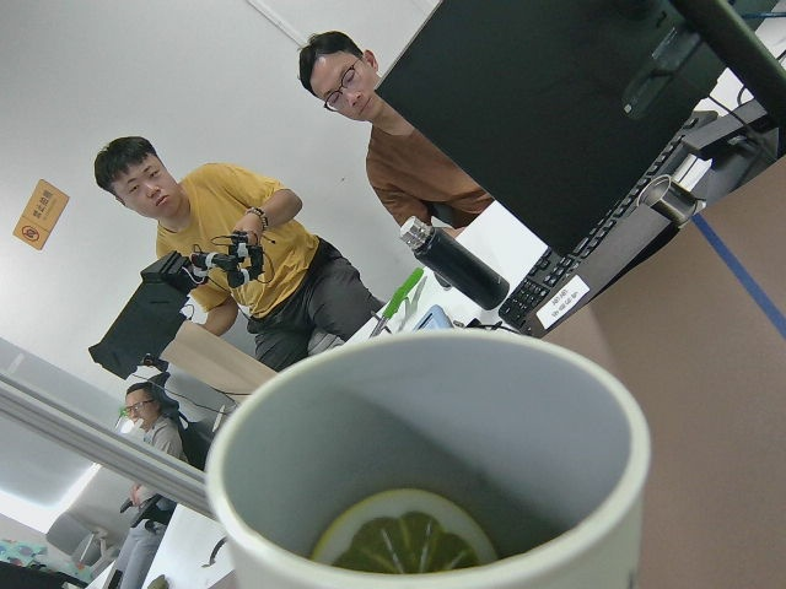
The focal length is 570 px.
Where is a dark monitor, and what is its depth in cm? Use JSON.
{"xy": [553, 98], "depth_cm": 63.7}
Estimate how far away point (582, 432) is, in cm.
14.1
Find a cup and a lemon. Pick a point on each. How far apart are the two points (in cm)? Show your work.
Cup: at (504, 423), depth ~ 16.1 cm
Lemon: at (399, 530), depth ~ 15.6 cm
Offset across the image ~ 4.1 cm
Depth offset = 16.1 - 15.6 = 0.5 cm
Total distance = sqrt(offset across the image**2 + depth offset**2) = sqrt(4.1**2 + 0.5**2) = 4.1 cm
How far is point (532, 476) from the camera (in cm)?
15.5
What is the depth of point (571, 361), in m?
0.141
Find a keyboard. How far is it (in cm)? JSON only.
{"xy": [549, 273], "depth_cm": 95.0}
